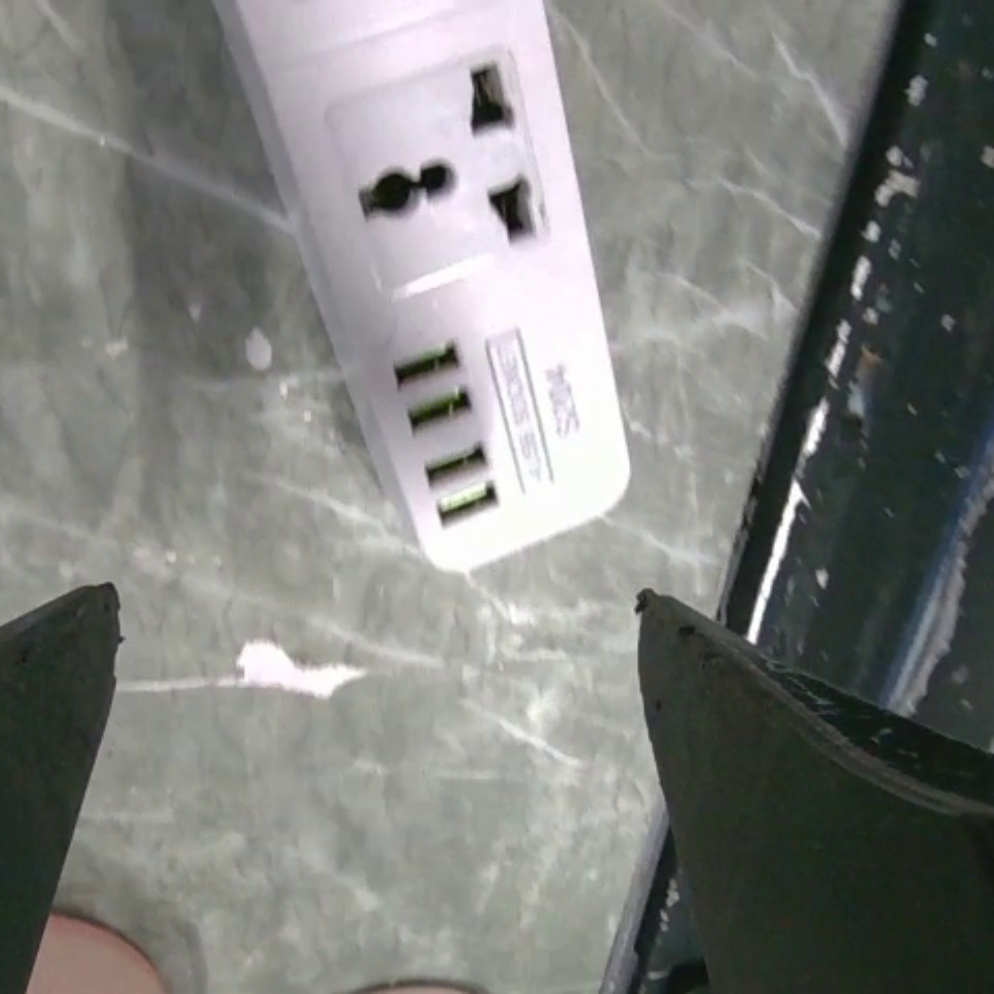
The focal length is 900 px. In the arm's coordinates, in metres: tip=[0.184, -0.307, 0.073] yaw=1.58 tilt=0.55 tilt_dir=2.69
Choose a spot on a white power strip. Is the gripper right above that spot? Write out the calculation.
White power strip: at (404, 88)
Going straight down, the gripper lands at: (314, 474)
Error right in the picture ≈ 0.012 m
Error up in the picture ≈ 0.080 m
Picture right, in the arm's axes = (cos(yaw), sin(yaw)) = (cos(1.58), sin(1.58)) = (-0.009, 1.000)
Picture up, in the arm's axes = (-sin(yaw), cos(yaw)) = (-1.000, -0.009)
Move = error right * picture right + error up * picture up = 0.012 * (-0.009, 1.000) + 0.080 * (-1.000, -0.009) = (-0.080, 0.011) m
Goal = tip + move = (0.184, -0.307) + (-0.080, 0.011) = (0.104, -0.296) m
Length of the move = sqrt((-0.080)^2 + 0.011^2) = 0.081 m
Lined up (within 0.02 m)? 0.081 >= 0.02, so no
